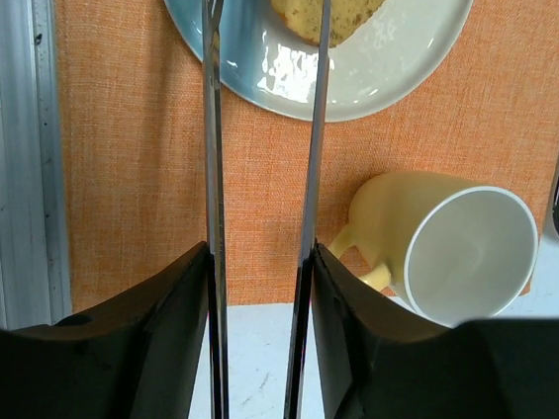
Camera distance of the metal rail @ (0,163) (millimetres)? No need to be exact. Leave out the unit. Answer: 238
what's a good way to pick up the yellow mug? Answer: grip it gently by the handle so it doesn't slip or chip.
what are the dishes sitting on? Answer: they're on an orange woven-looking cloth or mat over a white surface.
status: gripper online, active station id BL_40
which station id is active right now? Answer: BL_40
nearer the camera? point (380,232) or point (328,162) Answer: point (380,232)
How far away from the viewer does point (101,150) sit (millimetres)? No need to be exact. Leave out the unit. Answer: 239
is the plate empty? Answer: no, something's on it
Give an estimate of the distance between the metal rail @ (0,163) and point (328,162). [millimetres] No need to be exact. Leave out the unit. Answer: 212
